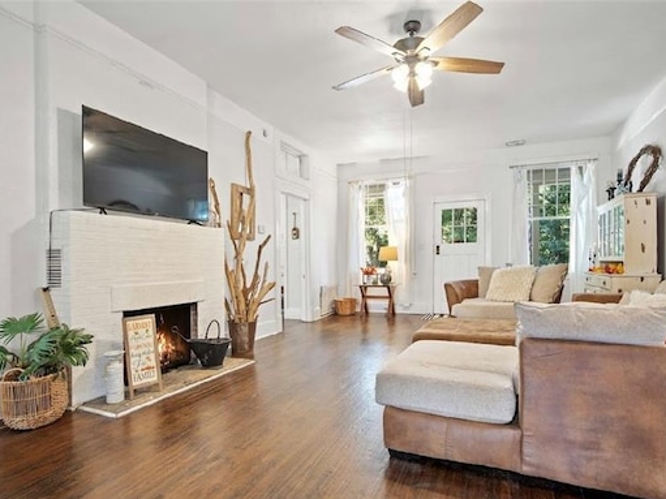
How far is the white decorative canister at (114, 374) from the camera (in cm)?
282.2
